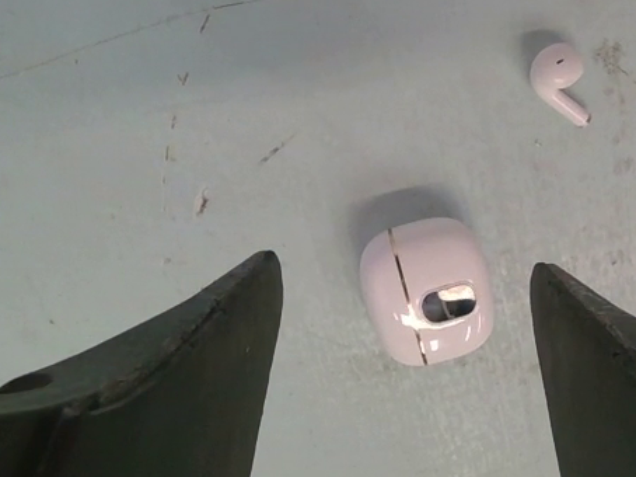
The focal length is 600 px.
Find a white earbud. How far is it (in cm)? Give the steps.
Pixel: (555, 73)
Opposite edges: (553, 45), (562, 114)
Span in the image = sqrt((562 - 553)^2 + (114 - 45)^2) = 70 px
Actual span: about 2.4 cm
Distance = focal length * actual span / span in the image = 600 * 2.4 / 70 = 20.6 cm
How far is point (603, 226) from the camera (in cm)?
23.2
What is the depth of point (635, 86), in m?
0.21
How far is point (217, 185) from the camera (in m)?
0.21
